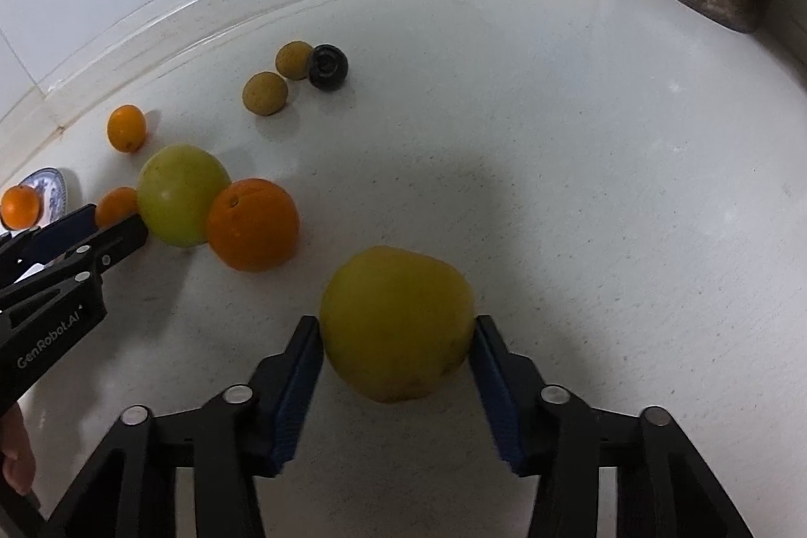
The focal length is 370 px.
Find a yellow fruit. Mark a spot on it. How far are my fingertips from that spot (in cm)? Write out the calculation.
Where the fingertips would meet: at (398, 327), depth ≈ 12.9 cm
Yellow fruit: at (398, 314), depth ≈ 9.5 cm
Ahead = object depth - fingertip depth = 9.5 - 12.9 = -3.4 cm
Right of the fingertips ≈ 0.0 cm
Down from the fingertips ≈ -1.3 cm
Total distance = √(ahead² + right² + down²) = √((-3.4)² + 0.0² + (-1.3)²) = 3.6 cm
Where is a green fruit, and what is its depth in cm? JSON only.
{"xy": [179, 185], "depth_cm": 13.8}
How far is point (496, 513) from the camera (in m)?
0.096
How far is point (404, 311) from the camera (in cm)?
9.6
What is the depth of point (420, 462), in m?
0.110
